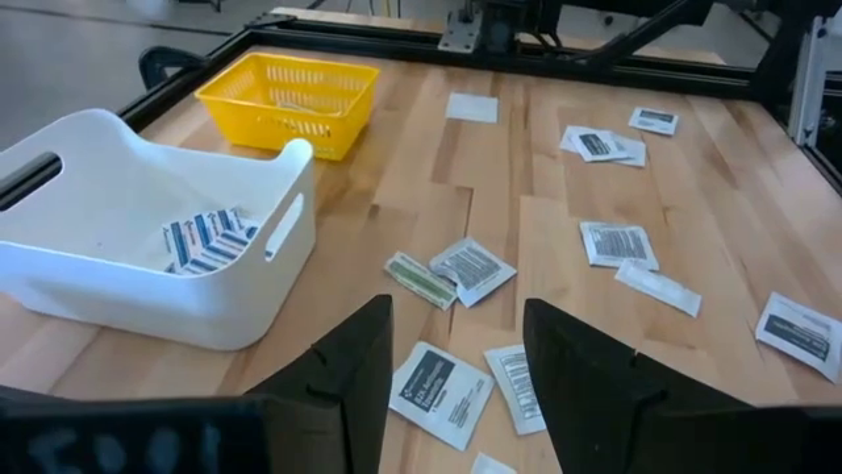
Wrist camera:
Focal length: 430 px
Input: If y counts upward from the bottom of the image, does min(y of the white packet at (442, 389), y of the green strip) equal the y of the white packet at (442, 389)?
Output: yes
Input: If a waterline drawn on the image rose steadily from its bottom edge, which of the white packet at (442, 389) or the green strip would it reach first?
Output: the white packet
